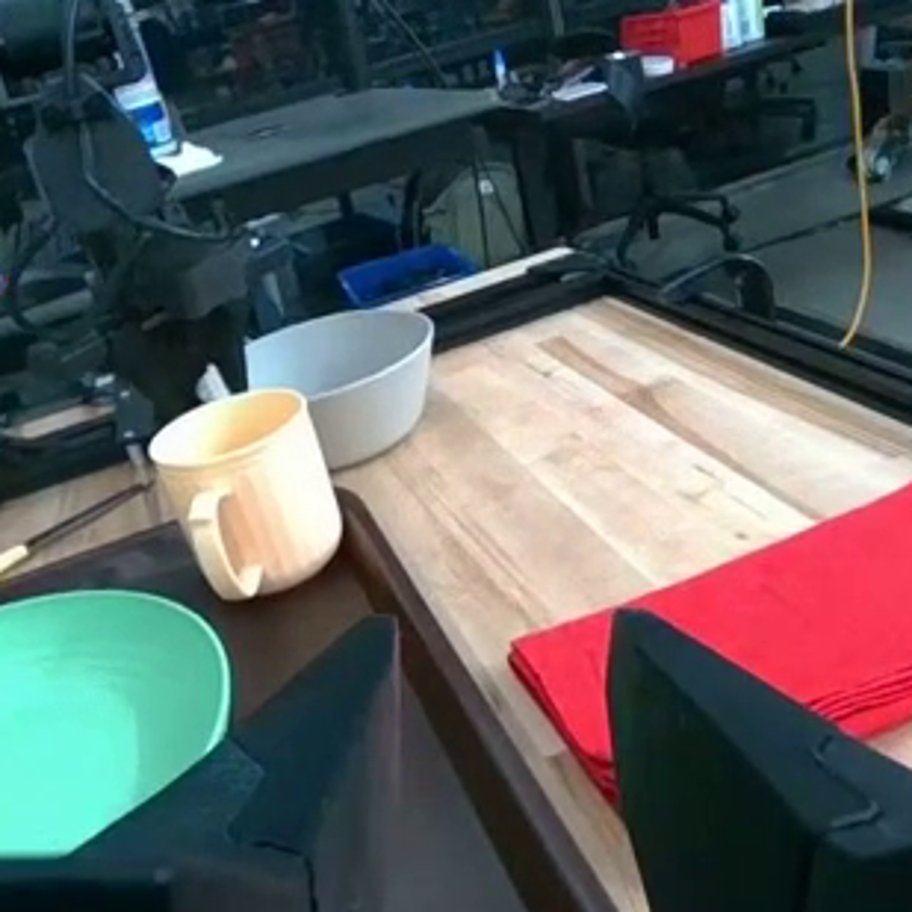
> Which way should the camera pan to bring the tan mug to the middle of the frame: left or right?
left
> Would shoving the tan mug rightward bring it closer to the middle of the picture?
yes
